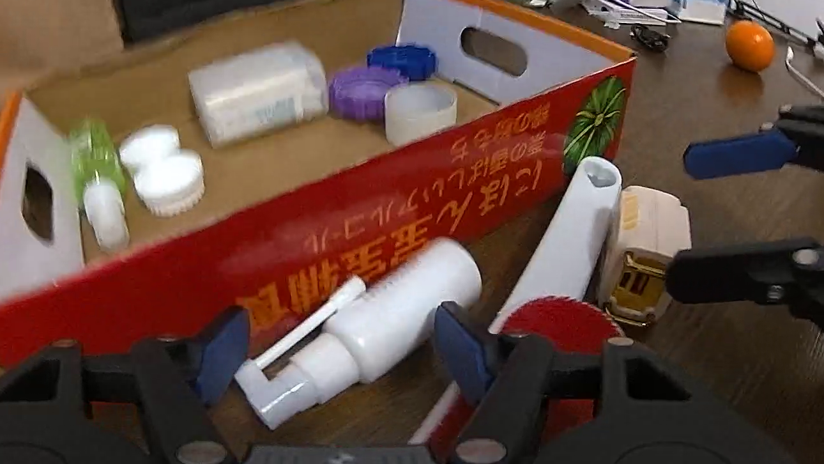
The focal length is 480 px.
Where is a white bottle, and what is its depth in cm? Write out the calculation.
Position in the image: (375, 331)
Edges: (345, 306), (387, 371)
Size in pixels = sqrt((387 - 345)**2 + (371 - 306)**2) = 77 px
True size ~ 2.6 cm
Distance from the camera = focal length * true size / size in pixels = 480 * 2.6 / 77 = 16.2 cm
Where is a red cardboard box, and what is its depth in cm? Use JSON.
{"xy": [301, 207], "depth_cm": 15.5}
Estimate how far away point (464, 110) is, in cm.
32.3
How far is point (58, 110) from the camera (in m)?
0.28
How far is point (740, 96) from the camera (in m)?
0.33
